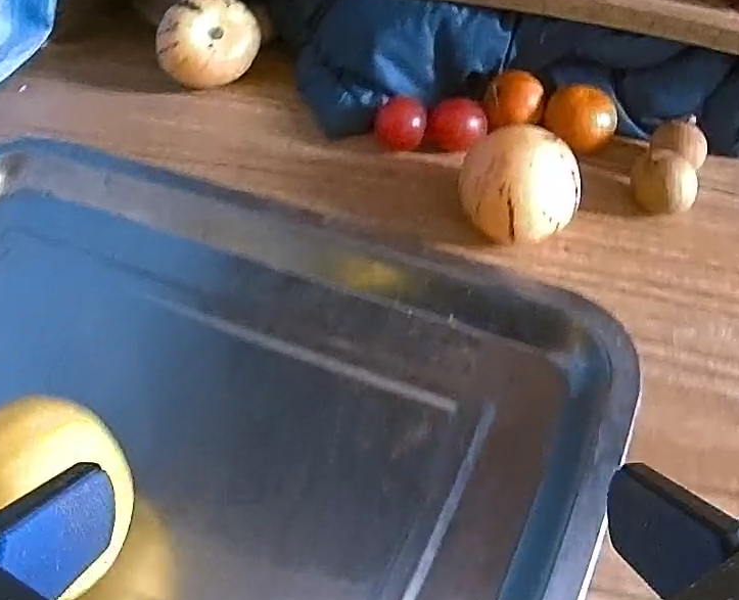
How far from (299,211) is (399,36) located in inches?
4.09

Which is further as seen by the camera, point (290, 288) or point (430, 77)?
point (430, 77)

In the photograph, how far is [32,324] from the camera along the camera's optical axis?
27.2 cm

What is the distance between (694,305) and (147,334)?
0.202 m

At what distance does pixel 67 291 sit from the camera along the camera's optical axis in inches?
11.11

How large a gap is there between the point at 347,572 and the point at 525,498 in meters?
0.058

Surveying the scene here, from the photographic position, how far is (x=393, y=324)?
0.267 m

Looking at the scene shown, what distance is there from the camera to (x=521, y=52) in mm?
332

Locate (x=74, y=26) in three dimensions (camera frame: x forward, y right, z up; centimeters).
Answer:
(42.9, -18.3, 16.9)

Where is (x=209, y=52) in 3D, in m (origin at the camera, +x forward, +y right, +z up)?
(0.351, -0.077, 0.119)

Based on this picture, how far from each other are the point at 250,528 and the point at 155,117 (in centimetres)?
22.4

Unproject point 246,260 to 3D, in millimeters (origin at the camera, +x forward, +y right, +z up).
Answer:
(289, -47, 15)

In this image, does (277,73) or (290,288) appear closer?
(290,288)

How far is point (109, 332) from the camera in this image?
0.269 m

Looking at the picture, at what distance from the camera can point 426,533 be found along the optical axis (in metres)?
0.217

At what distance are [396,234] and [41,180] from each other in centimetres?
16.2

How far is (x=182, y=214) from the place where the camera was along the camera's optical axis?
0.299m

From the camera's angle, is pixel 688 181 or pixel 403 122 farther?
pixel 403 122

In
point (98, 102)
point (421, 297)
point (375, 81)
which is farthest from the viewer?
point (98, 102)

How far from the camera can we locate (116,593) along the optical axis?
20.5cm

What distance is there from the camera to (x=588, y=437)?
0.738 feet

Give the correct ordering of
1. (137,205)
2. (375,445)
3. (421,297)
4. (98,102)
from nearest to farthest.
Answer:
(375,445) → (421,297) → (137,205) → (98,102)

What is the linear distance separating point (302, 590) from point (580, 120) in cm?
22.4
